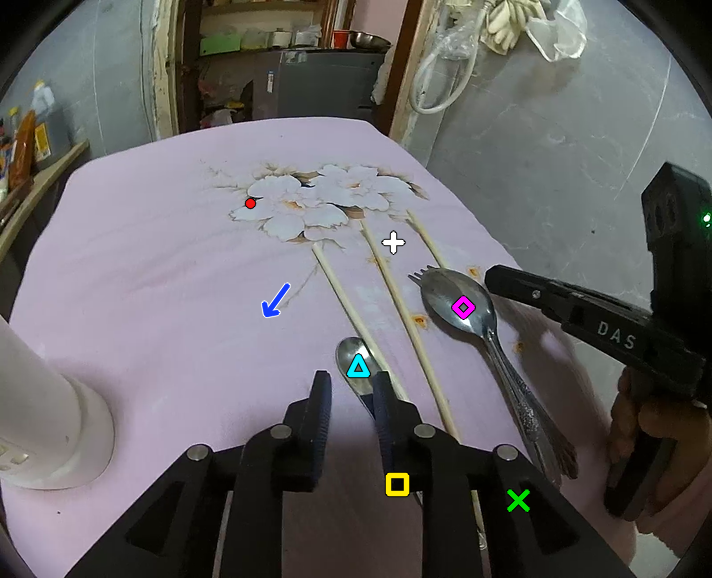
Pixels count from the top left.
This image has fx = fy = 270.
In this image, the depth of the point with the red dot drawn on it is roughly 0.204 metres.
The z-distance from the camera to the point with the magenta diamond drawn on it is 0.147 metres.
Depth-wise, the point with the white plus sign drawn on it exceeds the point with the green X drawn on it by 0.148 metres.
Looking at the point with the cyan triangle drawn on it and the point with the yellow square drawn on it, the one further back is the point with the cyan triangle drawn on it.
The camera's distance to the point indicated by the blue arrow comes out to 0.143 metres.
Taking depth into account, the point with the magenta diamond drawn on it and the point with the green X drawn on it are 0.114 metres apart.
